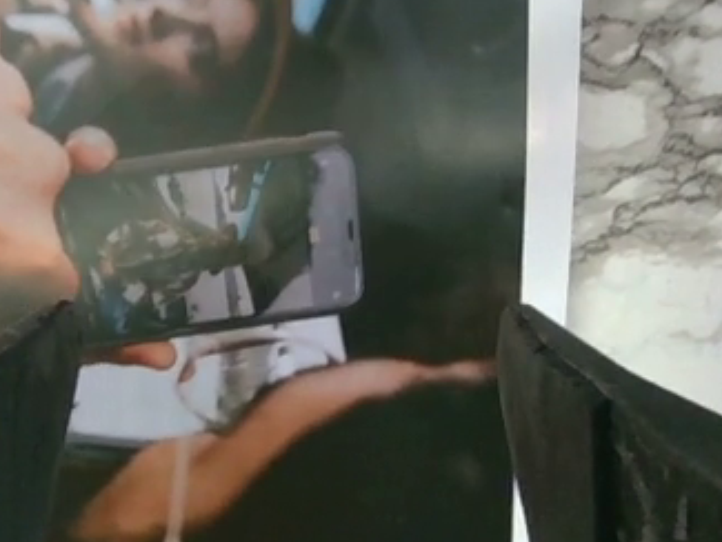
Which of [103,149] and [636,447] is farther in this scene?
[103,149]

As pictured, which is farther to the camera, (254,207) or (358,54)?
(254,207)

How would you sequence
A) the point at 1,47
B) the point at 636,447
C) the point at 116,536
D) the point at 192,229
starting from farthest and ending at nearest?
the point at 116,536 → the point at 192,229 → the point at 1,47 → the point at 636,447

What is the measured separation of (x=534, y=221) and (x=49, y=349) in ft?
0.701

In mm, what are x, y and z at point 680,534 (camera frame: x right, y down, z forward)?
(28, 23, 78)

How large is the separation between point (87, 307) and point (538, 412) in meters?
0.234

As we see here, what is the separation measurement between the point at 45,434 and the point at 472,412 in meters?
0.237

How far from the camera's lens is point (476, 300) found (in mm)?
326

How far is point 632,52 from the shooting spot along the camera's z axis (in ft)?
1.047

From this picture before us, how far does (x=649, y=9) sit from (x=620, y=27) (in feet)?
0.039

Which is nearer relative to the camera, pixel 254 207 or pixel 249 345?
pixel 254 207

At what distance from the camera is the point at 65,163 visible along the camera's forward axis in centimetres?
29.6

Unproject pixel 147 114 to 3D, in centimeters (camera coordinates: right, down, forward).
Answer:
(-7.2, -5.3, 28.9)

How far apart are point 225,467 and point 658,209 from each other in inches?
7.87

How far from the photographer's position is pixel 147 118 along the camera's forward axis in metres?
0.290

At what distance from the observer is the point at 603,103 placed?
0.325 meters

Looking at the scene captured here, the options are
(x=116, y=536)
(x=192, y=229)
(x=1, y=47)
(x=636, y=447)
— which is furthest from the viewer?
(x=116, y=536)

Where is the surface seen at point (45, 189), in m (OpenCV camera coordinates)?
(-0.111, -0.029, 0.300)

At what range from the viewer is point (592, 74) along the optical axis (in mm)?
321

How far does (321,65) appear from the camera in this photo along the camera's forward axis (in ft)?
0.931

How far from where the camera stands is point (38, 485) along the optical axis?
0.131 m

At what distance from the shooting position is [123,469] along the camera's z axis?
35.7 cm

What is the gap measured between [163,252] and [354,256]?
6.9 cm
